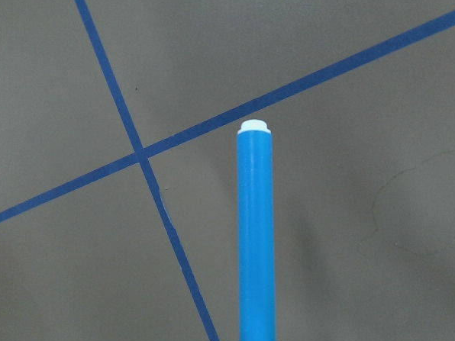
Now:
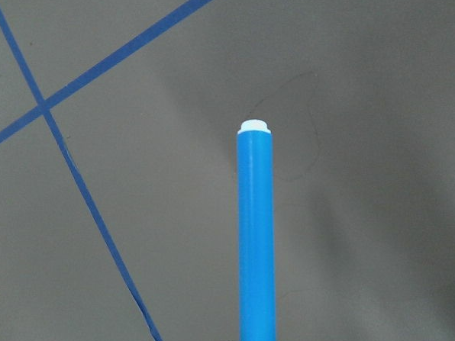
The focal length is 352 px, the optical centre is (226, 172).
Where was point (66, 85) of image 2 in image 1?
[173, 136]
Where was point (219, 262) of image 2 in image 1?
[326, 333]
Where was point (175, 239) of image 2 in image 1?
[278, 305]
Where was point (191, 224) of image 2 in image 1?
[298, 291]
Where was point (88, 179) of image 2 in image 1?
[183, 234]
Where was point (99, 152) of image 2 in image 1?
[201, 208]
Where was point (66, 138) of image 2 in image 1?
[164, 190]
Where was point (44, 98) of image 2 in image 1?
[143, 147]
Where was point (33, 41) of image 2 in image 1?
[139, 87]
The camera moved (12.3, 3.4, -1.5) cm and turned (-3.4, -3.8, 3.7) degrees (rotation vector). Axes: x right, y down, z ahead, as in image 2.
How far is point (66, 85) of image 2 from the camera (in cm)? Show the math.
Match in image 1: (173, 136)
Lens distortion: small
With the camera's turn undone = (173, 136) rotated by (3.4, 3.8, -3.7) degrees = (193, 118)
Disparity in x = 193 − 66 = 127 px
Pixels from centre = 193 − 226 = -33 px
Depth = (focal length × move right − pixels from centre × move ahead) ÷ disparity = (352 × 12.3 − (-33) × (-1.5)) ÷ 127 = (4329.6 − 49.5) ÷ 127 = 4280.1 ÷ 127 = 33.7 cm
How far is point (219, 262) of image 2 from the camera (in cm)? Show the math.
Match in image 1: (326, 333)
Lens distortion: small
With the camera's turn undone = (326, 333) rotated by (3.4, 3.8, -3.7) degrees = (359, 304)
Disparity in x = 359 − 219 = 140 px
Pixels from centre = 359 − 226 = 133 px
Depth = (focal length × move right − pixels from centre × move ahead) ÷ disparity = (352 × 12.3 − 133 × (-1.5)) ÷ 140 = (4329.6 − (-199.5)) ÷ 140 = 4529.1 ÷ 140 = 32.4 cm
